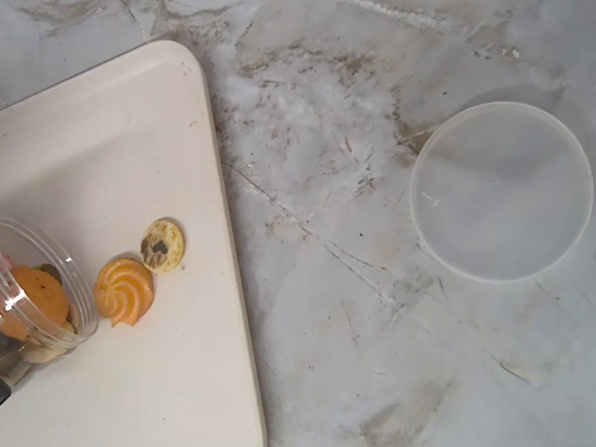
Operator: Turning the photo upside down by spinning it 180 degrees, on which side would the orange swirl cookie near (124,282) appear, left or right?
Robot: right
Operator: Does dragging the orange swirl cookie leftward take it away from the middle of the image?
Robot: yes
